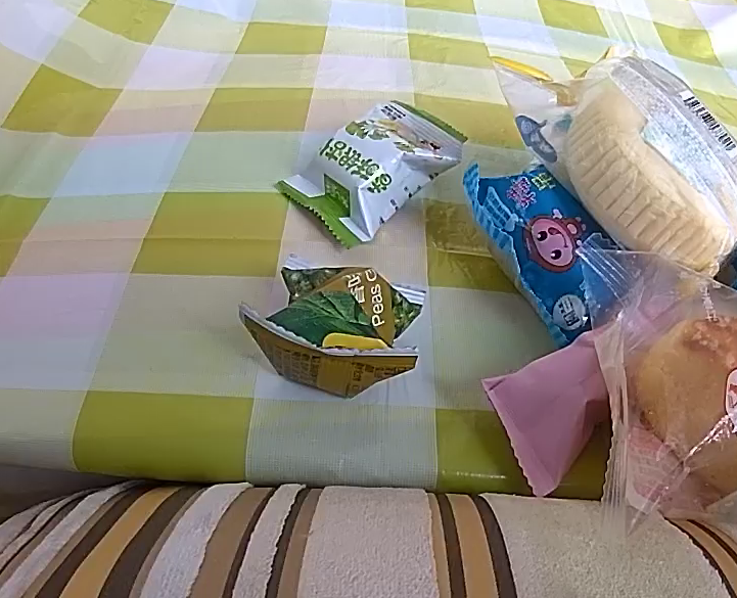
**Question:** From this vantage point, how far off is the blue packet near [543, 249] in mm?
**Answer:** About 211mm

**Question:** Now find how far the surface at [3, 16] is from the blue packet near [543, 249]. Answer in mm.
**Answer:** About 331mm

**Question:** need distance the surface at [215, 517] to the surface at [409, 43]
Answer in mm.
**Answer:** About 368mm

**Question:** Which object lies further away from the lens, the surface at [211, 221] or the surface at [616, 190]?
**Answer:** The surface at [211, 221]

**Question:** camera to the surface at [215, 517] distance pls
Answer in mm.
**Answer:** About 144mm

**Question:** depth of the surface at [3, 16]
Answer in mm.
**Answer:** About 307mm

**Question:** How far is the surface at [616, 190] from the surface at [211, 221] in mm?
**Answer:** About 158mm

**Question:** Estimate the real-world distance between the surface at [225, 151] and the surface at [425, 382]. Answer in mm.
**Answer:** About 164mm

